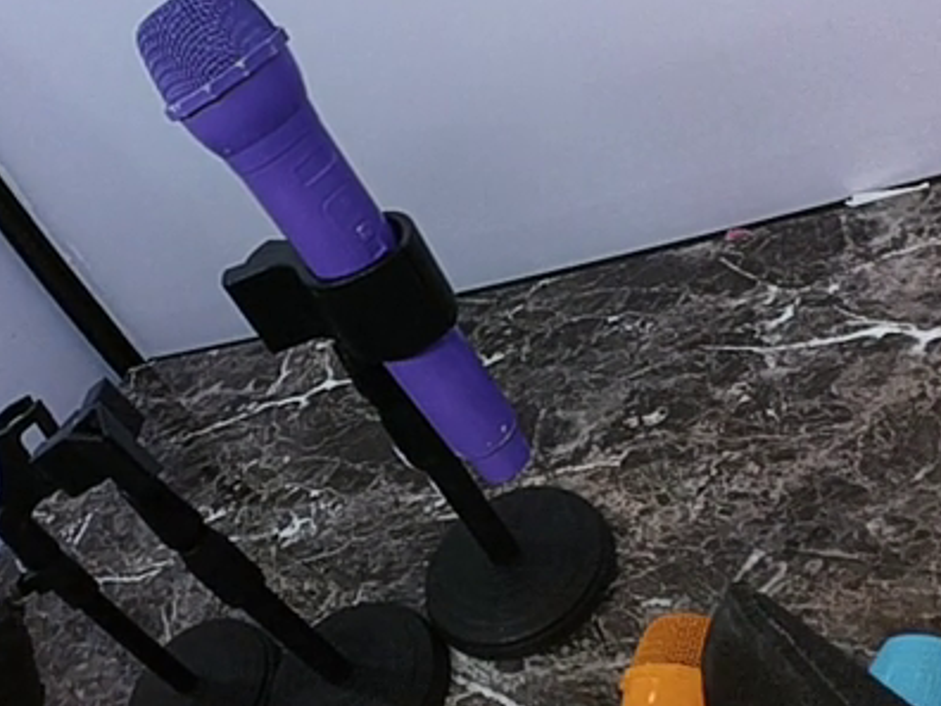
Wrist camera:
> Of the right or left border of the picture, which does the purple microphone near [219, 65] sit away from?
Right
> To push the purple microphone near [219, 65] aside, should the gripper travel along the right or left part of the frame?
Left
